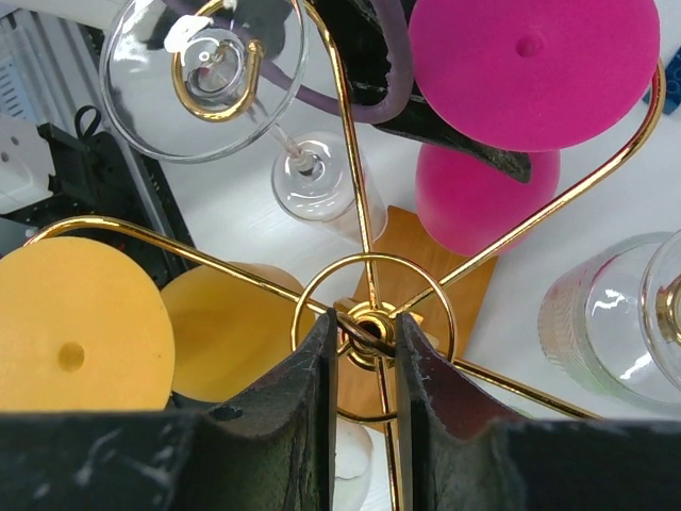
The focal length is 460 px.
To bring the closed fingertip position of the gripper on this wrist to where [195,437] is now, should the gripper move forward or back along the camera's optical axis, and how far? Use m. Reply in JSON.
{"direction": "back", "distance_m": 0.108}

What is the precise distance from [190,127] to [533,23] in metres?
0.116

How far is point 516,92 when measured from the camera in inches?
5.30

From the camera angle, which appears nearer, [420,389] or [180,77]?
[420,389]

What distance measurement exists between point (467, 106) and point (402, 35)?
0.029m

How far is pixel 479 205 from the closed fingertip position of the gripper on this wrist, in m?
0.115

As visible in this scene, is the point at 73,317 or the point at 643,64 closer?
the point at 643,64

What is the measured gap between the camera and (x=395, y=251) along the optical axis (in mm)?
460

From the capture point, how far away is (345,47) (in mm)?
177

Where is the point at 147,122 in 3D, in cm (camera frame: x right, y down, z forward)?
(-6.6, -4.5, 16.4)

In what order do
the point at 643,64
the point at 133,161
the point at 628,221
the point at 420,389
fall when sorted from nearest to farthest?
the point at 420,389 → the point at 643,64 → the point at 628,221 → the point at 133,161

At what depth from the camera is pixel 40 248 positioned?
15.1cm

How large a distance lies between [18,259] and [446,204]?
0.600 feet

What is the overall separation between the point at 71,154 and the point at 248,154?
0.549 feet

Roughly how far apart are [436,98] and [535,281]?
1.139 feet

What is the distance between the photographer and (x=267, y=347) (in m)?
0.246

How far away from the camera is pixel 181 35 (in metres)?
0.162

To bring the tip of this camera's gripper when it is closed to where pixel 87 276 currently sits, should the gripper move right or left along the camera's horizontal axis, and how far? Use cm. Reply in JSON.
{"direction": "left", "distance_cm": 8.7}

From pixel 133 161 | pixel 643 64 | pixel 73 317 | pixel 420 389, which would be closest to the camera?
pixel 420 389

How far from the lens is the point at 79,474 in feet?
0.108

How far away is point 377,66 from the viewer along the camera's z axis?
0.177 metres

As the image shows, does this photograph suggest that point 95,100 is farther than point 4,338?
Yes

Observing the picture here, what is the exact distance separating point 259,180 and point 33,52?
0.343m

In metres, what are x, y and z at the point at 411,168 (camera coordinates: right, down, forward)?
(0.076, -0.092, 0.484)

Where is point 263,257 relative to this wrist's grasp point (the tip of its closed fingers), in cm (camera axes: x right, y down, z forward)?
(-9.1, -2.0, 35.8)

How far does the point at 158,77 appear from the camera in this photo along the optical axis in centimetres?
16.3

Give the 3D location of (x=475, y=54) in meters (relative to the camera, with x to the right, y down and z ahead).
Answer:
(0.042, -0.063, 0.140)
